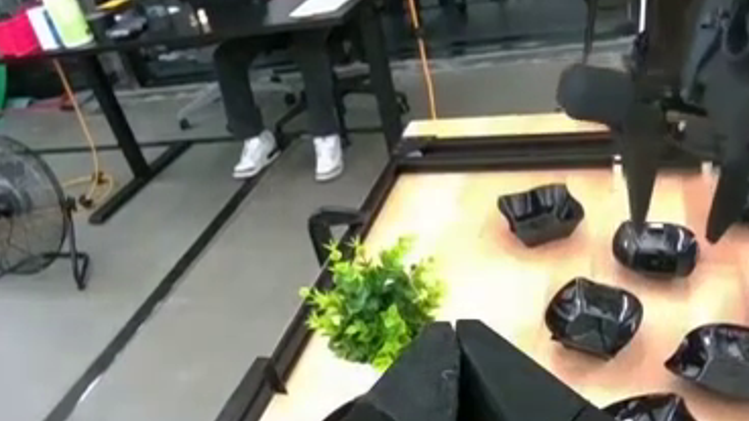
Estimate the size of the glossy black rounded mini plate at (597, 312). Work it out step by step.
Physical size ~ 8.3 cm
Edges: (547, 305), (635, 330)
Apparent size = sqrt((635 - 547)**2 + (330 - 305)**2) = 91 px
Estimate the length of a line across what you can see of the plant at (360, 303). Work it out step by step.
Physical size ~ 9.3 cm
Edges: (328, 338), (404, 258)
Apparent size = sqrt((404 - 328)**2 + (338 - 258)**2) = 110 px
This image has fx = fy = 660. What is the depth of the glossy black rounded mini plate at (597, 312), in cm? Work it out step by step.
Depth = focal length * physical size / apparent size = 660 * 8.3 / 91 = 60.2 cm
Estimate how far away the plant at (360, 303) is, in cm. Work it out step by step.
Depth = focal length * physical size / apparent size = 660 * 9.3 / 110 = 55.8 cm
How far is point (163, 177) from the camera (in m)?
2.921
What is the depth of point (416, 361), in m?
0.087
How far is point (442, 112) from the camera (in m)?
2.913
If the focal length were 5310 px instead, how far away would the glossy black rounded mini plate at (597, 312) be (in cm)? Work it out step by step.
Depth = focal length * physical size / apparent size = 5310 * 8.3 / 91 = 484.3 cm
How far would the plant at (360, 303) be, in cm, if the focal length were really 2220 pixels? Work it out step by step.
Depth = focal length * physical size / apparent size = 2220 * 9.3 / 110 = 187.7 cm
